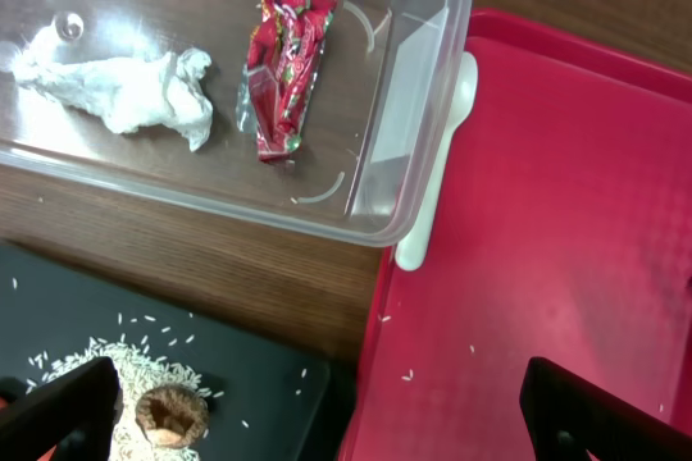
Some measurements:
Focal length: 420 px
Operator: how do i move the hand so it points straight at the white tissue wad, left/right and up/down
Use millimeters.
Robot: 107mm to the left, 38mm up.
Operator: On which side, left or right, of the fingers is the red foil wrapper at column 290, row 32?
Robot: Left.
Operator: fingertips to the red foil wrapper, forward component along the gripper's pointing direction only (millimeters)?
Robot: 224mm.
Operator: the depth at the white tissue wad (millimeters)?
Robot: 240mm.
